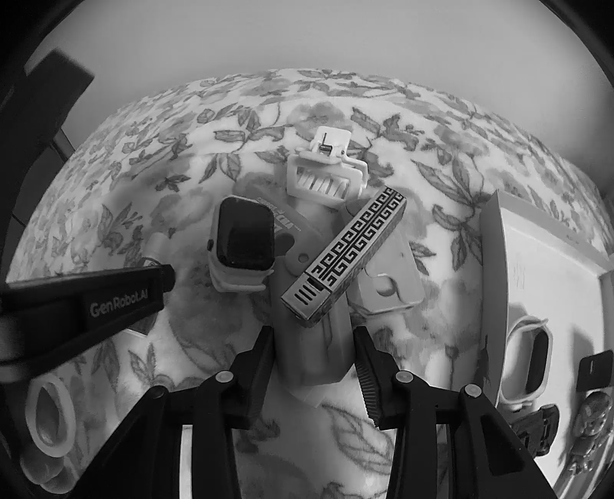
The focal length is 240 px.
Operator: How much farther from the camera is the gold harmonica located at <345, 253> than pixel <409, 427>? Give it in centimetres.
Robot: about 5.0cm
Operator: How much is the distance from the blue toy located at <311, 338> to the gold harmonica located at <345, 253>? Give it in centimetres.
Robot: about 4.2cm
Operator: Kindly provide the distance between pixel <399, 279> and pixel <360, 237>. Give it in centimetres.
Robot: about 3.4cm
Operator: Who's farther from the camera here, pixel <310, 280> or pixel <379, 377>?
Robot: pixel <310, 280>
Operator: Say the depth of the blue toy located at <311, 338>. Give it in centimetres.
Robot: about 10.8cm
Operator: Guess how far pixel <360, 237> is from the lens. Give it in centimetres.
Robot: about 10.4cm
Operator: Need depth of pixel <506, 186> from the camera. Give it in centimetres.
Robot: about 16.4cm
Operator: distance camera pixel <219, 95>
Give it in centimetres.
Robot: about 27.4cm
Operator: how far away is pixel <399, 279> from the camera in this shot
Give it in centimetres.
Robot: about 11.8cm
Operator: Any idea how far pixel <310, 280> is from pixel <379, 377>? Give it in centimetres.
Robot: about 4.8cm
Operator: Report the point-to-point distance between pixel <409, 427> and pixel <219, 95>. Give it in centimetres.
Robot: about 42.5cm
